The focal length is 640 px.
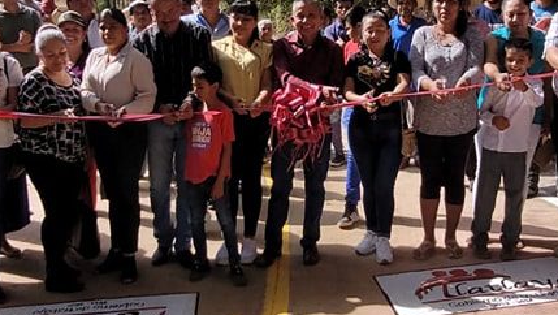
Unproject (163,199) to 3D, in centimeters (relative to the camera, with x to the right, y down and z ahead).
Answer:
(-84, 30, 477)

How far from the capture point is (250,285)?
4607mm

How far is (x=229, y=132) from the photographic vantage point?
446 cm

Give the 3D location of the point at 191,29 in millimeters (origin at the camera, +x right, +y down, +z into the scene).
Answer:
(-622, -926, 4601)

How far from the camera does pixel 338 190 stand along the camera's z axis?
7009 millimetres

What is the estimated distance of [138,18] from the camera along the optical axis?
6097 mm

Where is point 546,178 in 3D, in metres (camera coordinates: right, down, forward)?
(2.96, 0.23, 7.00)

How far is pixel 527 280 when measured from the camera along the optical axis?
4369 mm

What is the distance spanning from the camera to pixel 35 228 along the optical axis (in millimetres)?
5854

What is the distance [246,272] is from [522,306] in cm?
191

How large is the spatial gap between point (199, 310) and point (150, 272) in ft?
2.48

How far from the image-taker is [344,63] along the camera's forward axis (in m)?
4.69

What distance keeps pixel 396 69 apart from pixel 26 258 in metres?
3.24

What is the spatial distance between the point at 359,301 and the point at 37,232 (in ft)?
10.0

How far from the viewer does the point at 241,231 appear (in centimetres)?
569

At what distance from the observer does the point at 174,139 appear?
4588 millimetres

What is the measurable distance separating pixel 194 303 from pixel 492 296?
1.95 metres

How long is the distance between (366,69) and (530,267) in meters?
1.83
